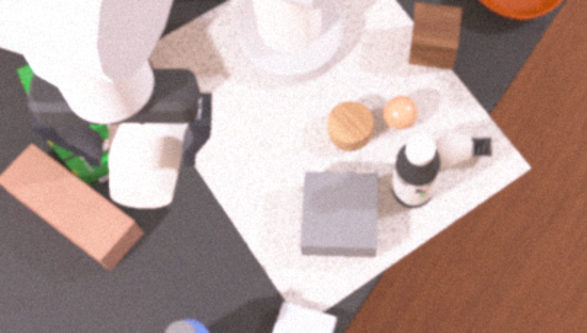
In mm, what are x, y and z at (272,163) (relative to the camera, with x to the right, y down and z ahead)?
(-24, -4, 1096)

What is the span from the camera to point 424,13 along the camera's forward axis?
1.09 meters

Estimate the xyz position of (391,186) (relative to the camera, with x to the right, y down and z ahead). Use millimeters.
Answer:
(118, 25, 1076)

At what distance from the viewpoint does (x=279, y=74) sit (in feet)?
3.63

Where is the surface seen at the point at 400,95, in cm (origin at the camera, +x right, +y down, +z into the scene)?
(13.0, -8.7, 108.5)

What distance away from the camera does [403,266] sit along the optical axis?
6.068 feet

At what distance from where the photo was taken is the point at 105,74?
1.700 feet

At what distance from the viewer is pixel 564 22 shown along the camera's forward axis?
6.636 ft

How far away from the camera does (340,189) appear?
40.67 inches

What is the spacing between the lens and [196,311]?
3.413ft

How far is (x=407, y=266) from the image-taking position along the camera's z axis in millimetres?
1849

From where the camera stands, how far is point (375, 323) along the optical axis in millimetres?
1813
